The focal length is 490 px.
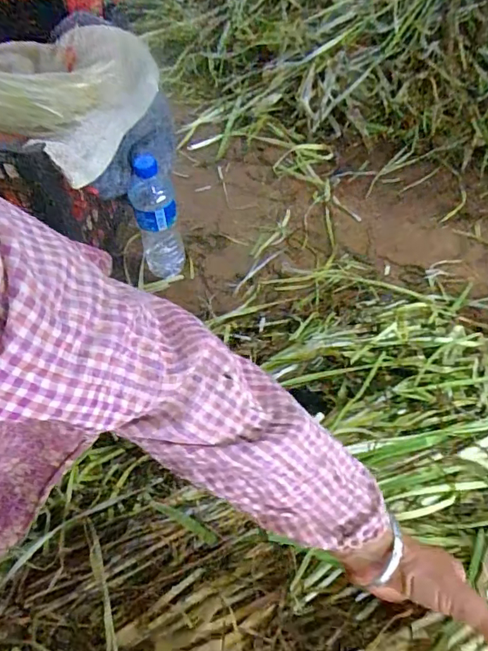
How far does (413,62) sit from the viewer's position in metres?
0.941

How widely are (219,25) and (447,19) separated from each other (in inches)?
17.81

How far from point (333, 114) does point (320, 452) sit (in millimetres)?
814

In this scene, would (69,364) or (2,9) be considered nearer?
(69,364)

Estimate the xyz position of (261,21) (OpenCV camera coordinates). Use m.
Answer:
(0.033, -0.619, 1.022)

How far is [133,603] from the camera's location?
44.2 centimetres

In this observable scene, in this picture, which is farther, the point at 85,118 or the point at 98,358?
the point at 85,118

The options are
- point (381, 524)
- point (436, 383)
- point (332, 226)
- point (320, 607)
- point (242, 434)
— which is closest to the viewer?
point (242, 434)

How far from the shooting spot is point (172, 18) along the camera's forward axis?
1139 millimetres

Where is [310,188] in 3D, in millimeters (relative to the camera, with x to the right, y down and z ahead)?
(117, -247, 903)

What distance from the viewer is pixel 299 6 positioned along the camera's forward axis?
3.248 ft

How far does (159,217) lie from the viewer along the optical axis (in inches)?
26.75

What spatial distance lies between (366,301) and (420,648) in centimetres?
44.1

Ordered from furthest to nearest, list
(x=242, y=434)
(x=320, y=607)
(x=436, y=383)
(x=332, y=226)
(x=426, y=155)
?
(x=426, y=155) > (x=332, y=226) > (x=436, y=383) > (x=320, y=607) > (x=242, y=434)

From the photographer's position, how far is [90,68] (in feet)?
2.103

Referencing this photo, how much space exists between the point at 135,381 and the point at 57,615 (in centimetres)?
30.9

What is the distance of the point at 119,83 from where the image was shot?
0.684 metres

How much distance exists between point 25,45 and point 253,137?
0.443 m

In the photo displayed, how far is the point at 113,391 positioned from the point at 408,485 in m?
0.316

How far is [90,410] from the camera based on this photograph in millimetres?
257

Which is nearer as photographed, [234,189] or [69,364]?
[69,364]

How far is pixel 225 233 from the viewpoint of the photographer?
2.772ft

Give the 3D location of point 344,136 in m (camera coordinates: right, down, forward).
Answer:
(0.192, -0.366, 0.980)
